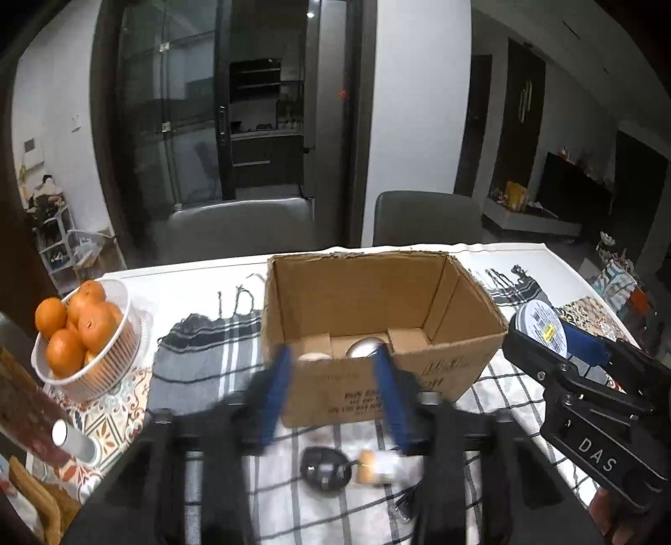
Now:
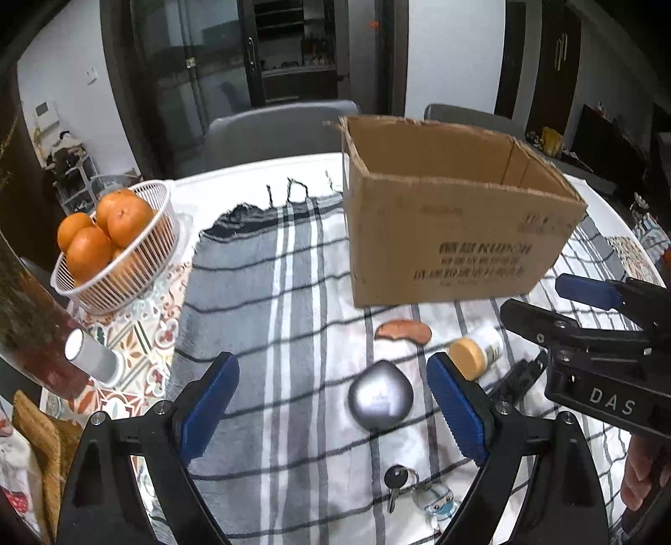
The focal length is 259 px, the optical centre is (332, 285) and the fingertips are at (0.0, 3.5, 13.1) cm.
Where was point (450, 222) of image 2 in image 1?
[350, 381]
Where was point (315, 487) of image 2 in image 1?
out of view
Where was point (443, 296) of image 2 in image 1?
[362, 418]
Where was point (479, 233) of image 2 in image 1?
[379, 385]
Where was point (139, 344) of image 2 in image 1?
[112, 436]
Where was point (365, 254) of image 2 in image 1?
[284, 400]
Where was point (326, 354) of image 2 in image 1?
[259, 467]
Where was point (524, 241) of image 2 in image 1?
[433, 378]
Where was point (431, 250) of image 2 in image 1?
[339, 397]
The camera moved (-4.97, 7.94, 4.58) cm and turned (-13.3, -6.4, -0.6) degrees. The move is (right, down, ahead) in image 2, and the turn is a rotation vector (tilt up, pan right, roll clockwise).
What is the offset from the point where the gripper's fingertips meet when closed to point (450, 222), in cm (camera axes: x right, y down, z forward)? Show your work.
Match in image 1: (350, 381)
Lens distortion: too large to triangulate
Estimated depth ≈ 17.0 cm
Right of the camera ≈ 8.5 cm
Down from the camera ≈ -4.6 cm
Offset = (right, down, depth) - fingertips = (8.5, -4.6, 17.0) - (0.0, 3.5, 13.1) = (8.5, -8.1, 3.9) cm
Between the fingers? no
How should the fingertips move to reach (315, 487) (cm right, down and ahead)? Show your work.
Match in image 1: out of view, so can't triangulate
Estimated depth ≈ 15.9 cm
Right of the camera ≈ -1.4 cm
Down from the camera ≈ 16.1 cm
Offset = (right, down, depth) - fingertips = (-1.4, 16.1, 15.9) - (0.0, 3.5, 13.1) = (-1.4, 12.6, 2.8) cm
Between the fingers? no
